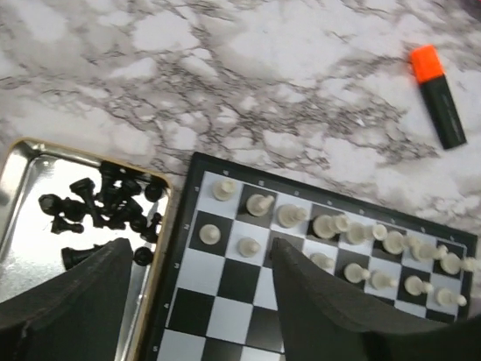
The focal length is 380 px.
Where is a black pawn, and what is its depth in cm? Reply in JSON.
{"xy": [61, 226], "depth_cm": 29.6}
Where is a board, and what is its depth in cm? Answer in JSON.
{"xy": [214, 359], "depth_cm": 29.5}
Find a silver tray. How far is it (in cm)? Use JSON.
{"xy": [15, 261], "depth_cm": 28.8}
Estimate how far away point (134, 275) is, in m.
0.30
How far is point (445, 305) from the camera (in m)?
0.34
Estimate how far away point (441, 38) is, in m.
0.40
